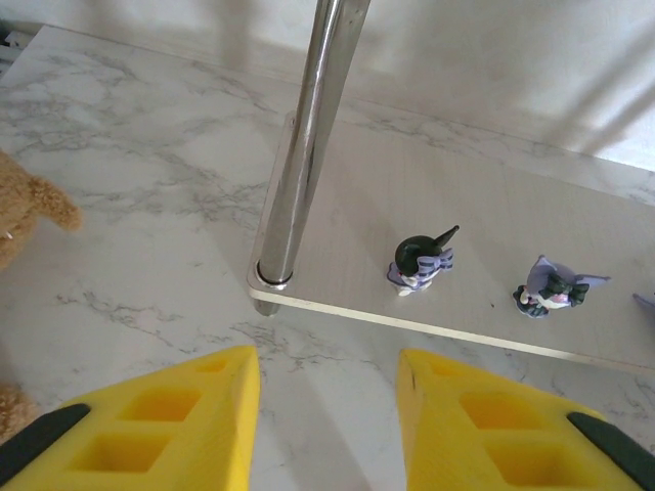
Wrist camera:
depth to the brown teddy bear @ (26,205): 11.4 in
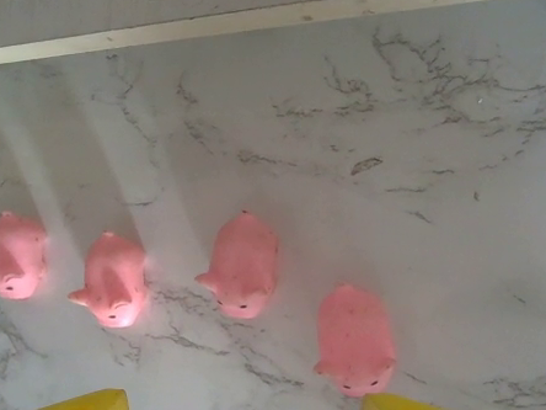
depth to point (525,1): 8.5 in
